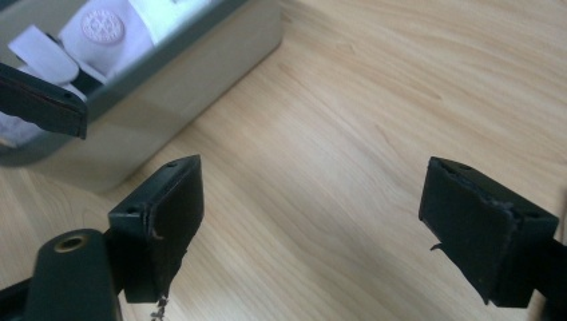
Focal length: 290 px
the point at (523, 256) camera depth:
6.4 centimetres
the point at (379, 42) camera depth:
28.8 centimetres
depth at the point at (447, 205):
8.4 centimetres
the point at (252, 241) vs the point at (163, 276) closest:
The point at (163, 276)
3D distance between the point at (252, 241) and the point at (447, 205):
15.8 centimetres
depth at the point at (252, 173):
24.3 centimetres
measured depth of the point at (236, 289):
20.4 centimetres
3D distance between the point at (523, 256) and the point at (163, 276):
8.2 centimetres
